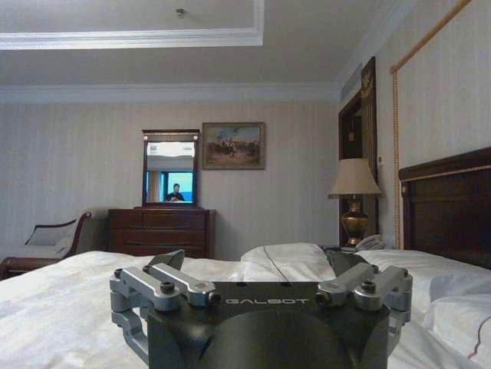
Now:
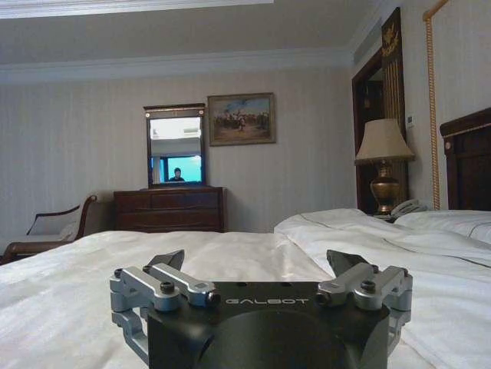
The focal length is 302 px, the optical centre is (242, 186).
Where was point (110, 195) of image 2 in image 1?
[105, 212]
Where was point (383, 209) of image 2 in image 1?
[352, 241]
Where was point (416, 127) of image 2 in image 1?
[384, 168]
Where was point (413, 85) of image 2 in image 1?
[384, 129]
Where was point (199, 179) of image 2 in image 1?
[190, 201]
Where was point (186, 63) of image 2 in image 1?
[184, 91]
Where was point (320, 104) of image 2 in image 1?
[307, 135]
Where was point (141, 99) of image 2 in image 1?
[140, 122]
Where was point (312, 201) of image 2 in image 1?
[296, 226]
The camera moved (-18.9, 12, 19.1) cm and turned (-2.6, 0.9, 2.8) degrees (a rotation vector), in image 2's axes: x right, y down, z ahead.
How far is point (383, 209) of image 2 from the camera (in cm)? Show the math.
Same point in image 1: (352, 241)
Lens distortion: small
Without the rotation = (352, 241) rotated by (2.6, -0.9, -2.8) degrees = (348, 221)
Shift in x = 348 - 383 = -35 px
Pixels from centre = 348 - 242 = 106 px
Depth = (focal length × move right - pixels from centre × move ahead) / shift = (302 × (-18.9) - 106 × 19.1) / (-35) = (-5707.8 - 2024.6) / (-35) = -7732.4 / (-35) = 220.9 cm
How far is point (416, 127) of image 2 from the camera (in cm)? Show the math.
Same point in image 1: (384, 168)
Lens distortion: small
Without the rotation = (384, 168) rotated by (2.6, -0.9, -2.8) degrees = (377, 148)
Shift in x = 377 - 416 = -39 px
Pixels from centre = 377 - 242 = 135 px
Depth = (focal length × move right - pixels from centre × move ahead) / shift = (302 × (-18.9) - 135 × 19.1) / (-39) = (-5707.8 - 2578.5) / (-39) = -8286.3 / (-39) = 212.5 cm
